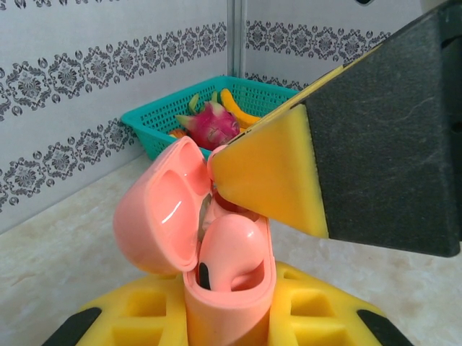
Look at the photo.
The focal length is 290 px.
Operator: With depth measured from the camera, does `depth(the dragon fruit located at (214,126)) < depth(the pink earbud located at (233,245))` hold?
Robot: no
Operator: Plotting raw top-origin pixel (x, y) centers on a standard y-up chart, which point sits nearer the chart's top, the dragon fruit located at (214,126) or the pink earbud located at (233,245)?
Robot: the pink earbud
